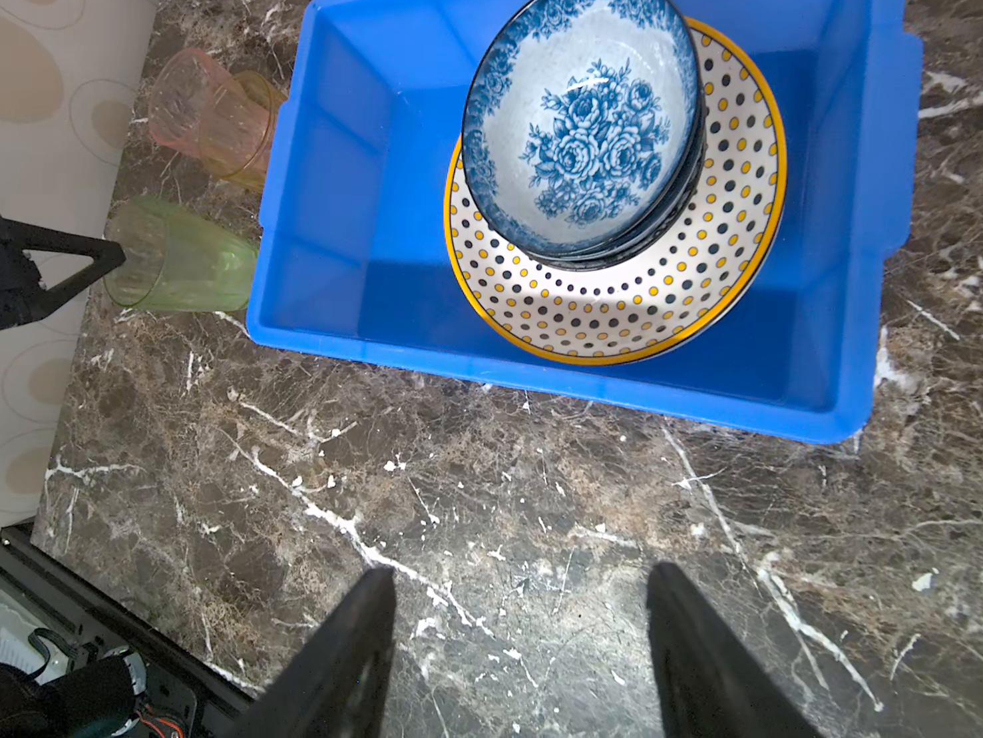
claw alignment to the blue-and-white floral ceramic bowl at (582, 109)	Right 1.4 inches; up 3.2 inches
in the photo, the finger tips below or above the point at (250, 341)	Below
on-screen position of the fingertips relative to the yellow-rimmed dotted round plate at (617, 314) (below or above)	Below
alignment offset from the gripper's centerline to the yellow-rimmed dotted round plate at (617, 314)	Right 2.5 inches; down 1.1 inches
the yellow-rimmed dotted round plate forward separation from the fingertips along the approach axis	7.6 inches
